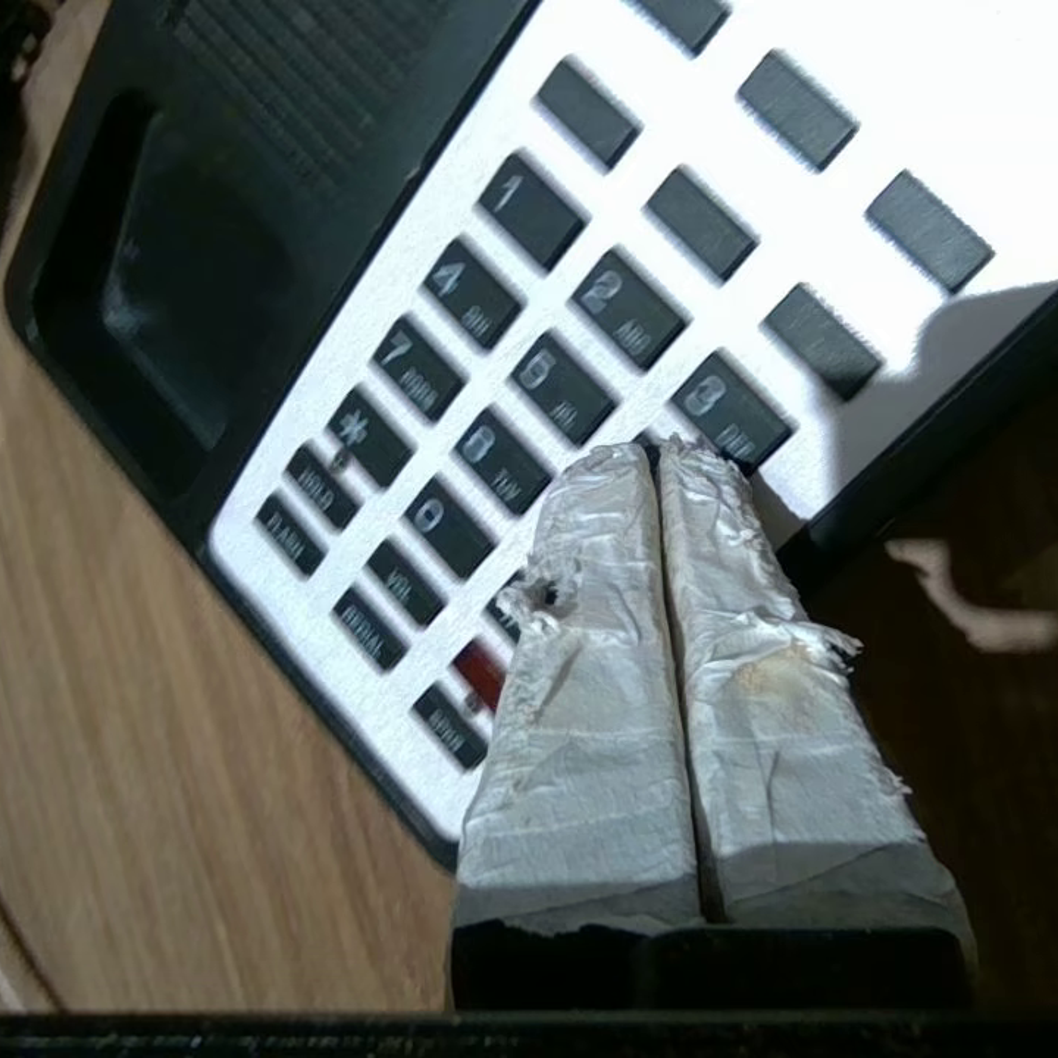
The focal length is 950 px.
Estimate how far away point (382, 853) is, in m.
0.202
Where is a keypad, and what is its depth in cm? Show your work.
Position in the image: (556, 384)
Opposite edges: (529, 353), (595, 428)
Apparent size = sqrt((595 - 529)**2 + (428 - 353)**2) = 100 px
Actual size ~ 1.4 cm
Distance from the camera = focal length * actual size / apparent size = 950 * 1.4 / 100 = 13.3 cm
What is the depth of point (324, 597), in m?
0.159
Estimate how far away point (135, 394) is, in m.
0.181
